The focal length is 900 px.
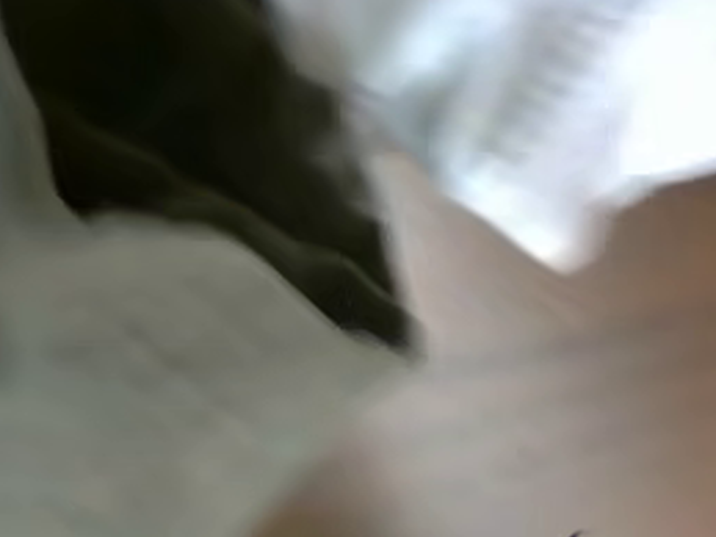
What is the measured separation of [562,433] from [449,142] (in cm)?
9.8

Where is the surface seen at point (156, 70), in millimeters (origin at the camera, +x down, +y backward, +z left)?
(-27, -122, 28)

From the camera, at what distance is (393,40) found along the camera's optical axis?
4.36 inches

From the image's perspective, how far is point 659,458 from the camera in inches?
8.30

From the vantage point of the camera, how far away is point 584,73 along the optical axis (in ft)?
0.384

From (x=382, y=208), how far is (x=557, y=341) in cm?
5.1

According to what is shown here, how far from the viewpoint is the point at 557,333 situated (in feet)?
0.581

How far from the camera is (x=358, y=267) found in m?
0.149

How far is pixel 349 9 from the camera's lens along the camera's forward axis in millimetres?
108

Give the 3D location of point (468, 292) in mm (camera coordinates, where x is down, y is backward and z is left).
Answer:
(4, -165, -19)

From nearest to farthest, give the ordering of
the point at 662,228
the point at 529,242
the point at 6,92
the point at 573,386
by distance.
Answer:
the point at 6,92
the point at 529,242
the point at 662,228
the point at 573,386

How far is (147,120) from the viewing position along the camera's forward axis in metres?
0.125

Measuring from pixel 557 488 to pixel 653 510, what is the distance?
0.099 feet

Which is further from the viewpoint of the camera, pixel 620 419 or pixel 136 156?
pixel 620 419

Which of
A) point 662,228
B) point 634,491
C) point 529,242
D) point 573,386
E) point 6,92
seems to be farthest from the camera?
point 634,491

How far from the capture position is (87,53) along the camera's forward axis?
117 millimetres

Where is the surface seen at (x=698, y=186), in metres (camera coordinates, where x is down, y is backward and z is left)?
(-0.014, -0.160, -0.057)

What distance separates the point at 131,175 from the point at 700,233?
102mm

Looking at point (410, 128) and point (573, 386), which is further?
point (573, 386)

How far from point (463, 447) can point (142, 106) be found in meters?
0.106

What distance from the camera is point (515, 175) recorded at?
123 millimetres

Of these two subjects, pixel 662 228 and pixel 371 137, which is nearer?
pixel 371 137
